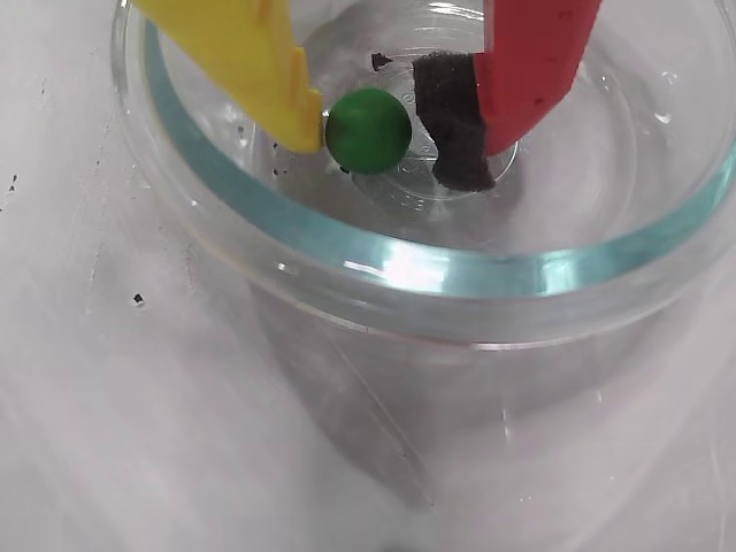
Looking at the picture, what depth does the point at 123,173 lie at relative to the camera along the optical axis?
0.378ft

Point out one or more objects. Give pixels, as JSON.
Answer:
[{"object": "green ball", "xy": [368, 130]}]
